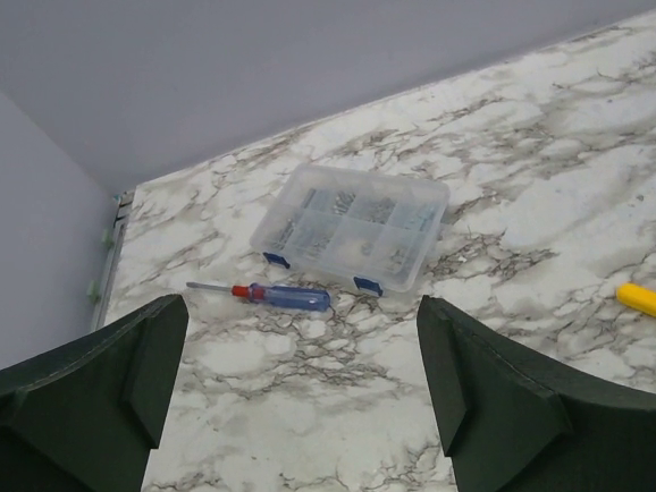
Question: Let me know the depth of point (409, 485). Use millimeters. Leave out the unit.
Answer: 365

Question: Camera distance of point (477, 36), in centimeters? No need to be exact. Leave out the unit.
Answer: 62

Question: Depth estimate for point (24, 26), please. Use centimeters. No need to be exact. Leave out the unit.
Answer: 54

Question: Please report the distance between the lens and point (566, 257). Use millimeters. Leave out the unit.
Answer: 437

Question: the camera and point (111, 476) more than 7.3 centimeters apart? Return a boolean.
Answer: True

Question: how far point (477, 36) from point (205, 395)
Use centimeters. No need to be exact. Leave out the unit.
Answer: 58

